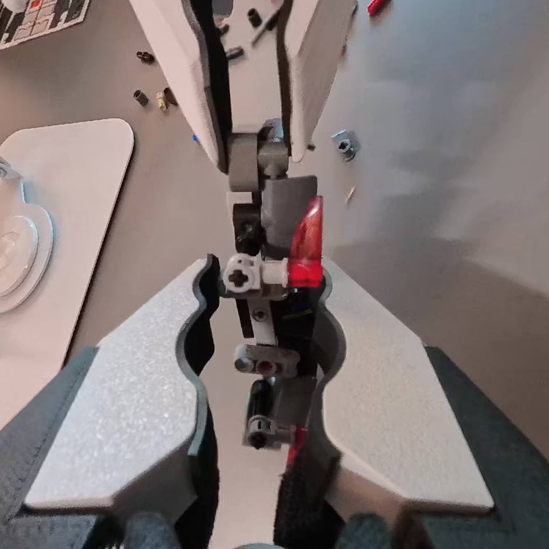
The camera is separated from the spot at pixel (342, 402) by 7.7 cm.
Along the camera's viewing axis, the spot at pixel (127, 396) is 7.8 cm out.
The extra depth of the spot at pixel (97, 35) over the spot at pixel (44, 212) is 6.0 cm.
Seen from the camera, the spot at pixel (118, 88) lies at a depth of 32.4 cm.
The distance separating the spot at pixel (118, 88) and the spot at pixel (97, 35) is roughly 7.5 cm.
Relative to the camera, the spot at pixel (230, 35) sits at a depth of 28.7 cm.
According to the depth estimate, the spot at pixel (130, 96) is 31.3 cm from the camera.
